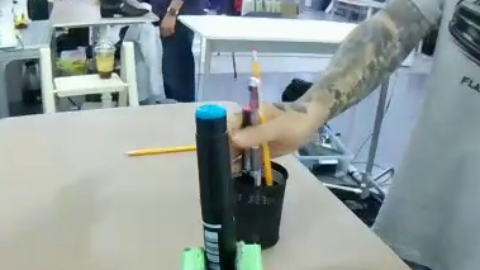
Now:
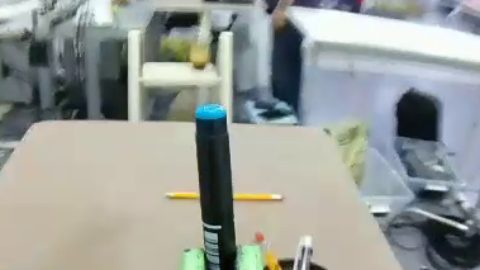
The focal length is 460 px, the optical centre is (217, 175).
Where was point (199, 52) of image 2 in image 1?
[105, 62]
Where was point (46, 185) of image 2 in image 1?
[23, 161]
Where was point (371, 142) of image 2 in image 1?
hidden
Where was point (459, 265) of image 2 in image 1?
hidden
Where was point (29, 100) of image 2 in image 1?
out of view
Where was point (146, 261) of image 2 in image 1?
[126, 197]
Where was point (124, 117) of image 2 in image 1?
hidden
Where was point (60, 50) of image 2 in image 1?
out of view
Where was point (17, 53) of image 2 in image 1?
out of view
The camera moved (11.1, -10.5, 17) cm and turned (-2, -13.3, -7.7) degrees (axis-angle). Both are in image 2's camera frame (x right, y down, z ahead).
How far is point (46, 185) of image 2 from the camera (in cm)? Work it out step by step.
In image 1: (23, 161)
Lens distortion: too large to triangulate
Depth by eye ≈ 68.5 cm
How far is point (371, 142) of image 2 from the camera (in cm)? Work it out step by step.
In image 1: hidden, so can't triangulate
Depth by eye ≈ 269.5 cm
